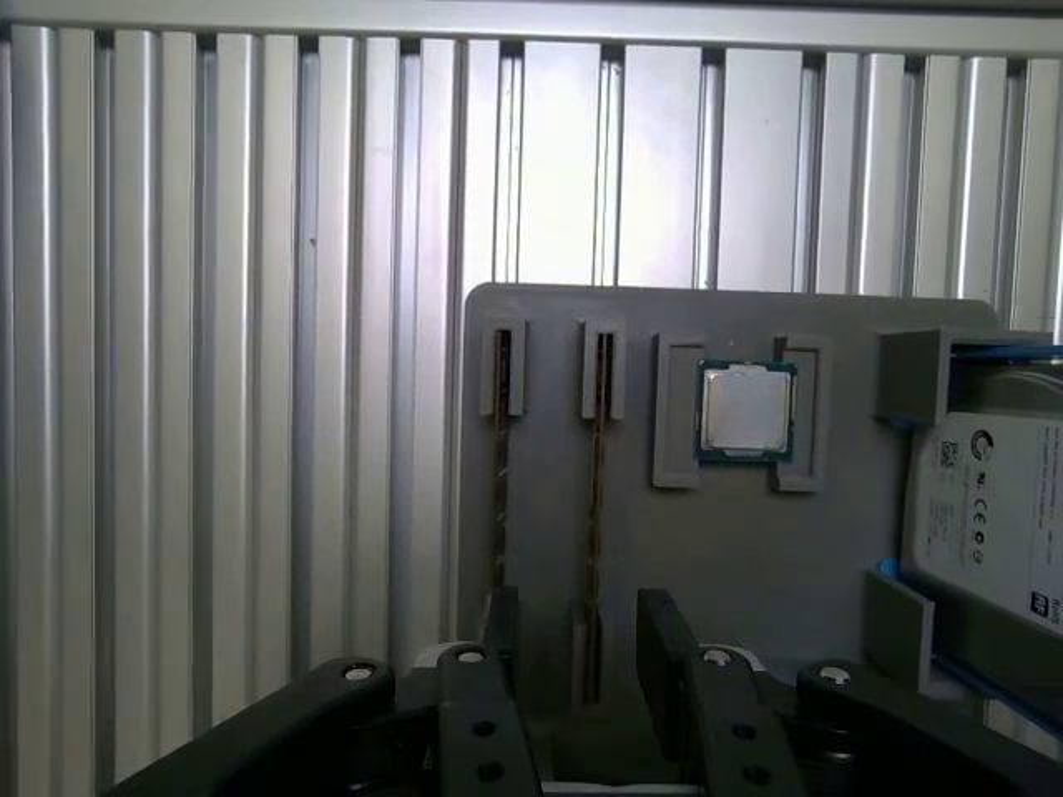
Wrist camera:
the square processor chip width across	3.5 centimeters
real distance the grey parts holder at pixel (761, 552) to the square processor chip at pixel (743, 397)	6.3 centimeters
